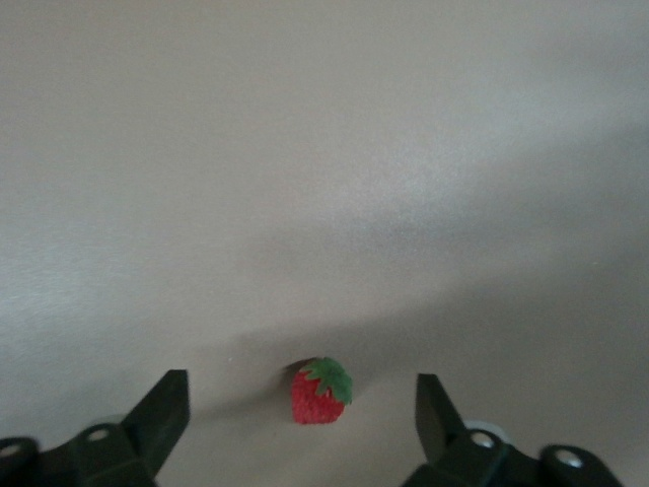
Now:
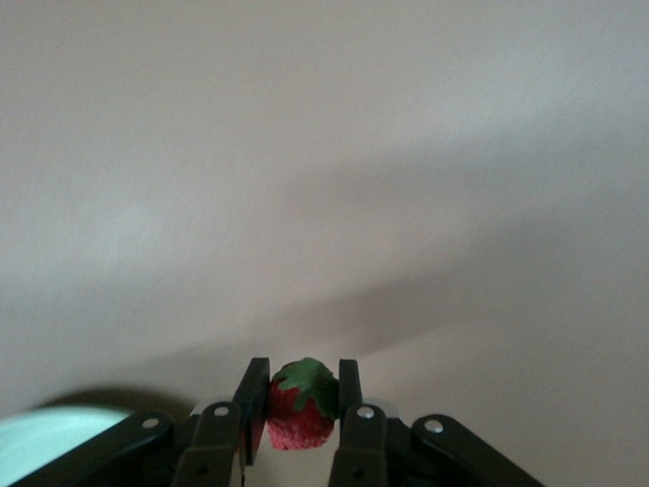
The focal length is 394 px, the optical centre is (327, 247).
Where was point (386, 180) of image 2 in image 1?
[28, 321]
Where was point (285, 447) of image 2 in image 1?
moved
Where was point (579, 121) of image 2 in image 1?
[272, 256]
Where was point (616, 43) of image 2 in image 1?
[308, 177]
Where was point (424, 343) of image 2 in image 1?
out of view
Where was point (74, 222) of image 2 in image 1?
out of view
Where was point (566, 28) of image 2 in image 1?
[254, 159]
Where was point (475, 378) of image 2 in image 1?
out of view
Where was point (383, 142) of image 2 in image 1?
[26, 276]
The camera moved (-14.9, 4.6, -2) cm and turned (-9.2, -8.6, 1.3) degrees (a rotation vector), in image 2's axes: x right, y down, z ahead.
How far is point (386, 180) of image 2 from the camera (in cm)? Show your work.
Same point in image 1: (28, 321)
Lens distortion: small
With the camera's turn undone = (28, 321) rotated by (9.2, 8.6, -1.3) degrees = (117, 258)
Parallax in x = 117 - 386 = -269 px
Pixels from centre = 117 - 327 = -210 px
Depth = (focal length * move right - pixels from centre * move ahead) / parallax = (394 * (-14.9) - (-210) * (-2)) / (-269) = (-5870.6 - 420) / (-269) = -6290.6 / (-269) = 23.4 cm
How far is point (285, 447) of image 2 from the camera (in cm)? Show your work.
Same point in image 1: it moved, so can't triangulate
Depth ~ 14.9 cm
